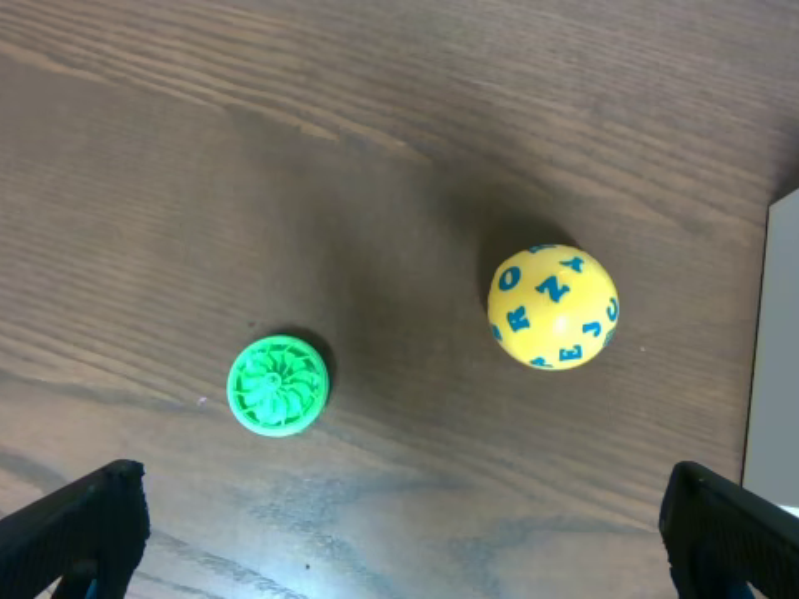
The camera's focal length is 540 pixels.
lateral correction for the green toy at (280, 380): left
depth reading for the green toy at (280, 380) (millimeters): 276
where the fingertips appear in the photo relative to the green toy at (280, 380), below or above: below
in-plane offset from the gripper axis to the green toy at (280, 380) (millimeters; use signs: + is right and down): (-59, 86)
